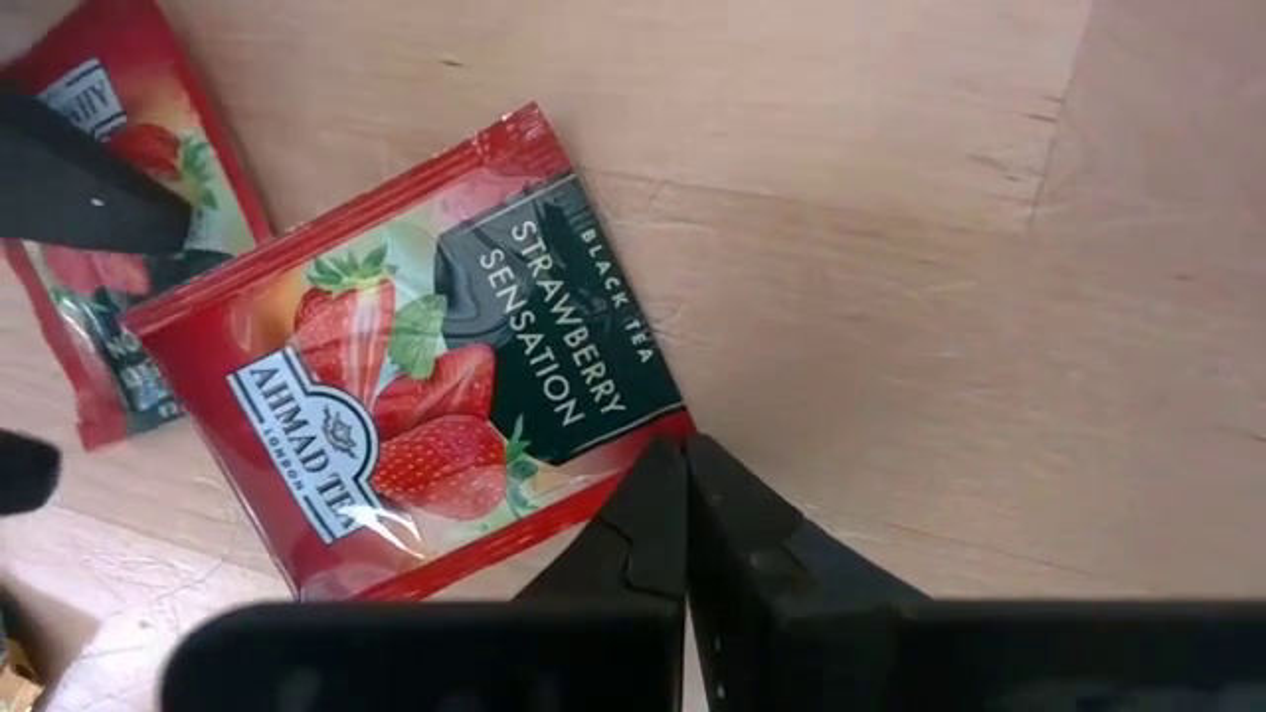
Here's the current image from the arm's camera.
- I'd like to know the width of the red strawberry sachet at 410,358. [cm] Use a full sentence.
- A gripper closing on the red strawberry sachet at 410,358 needs an opening of about 7 centimeters.
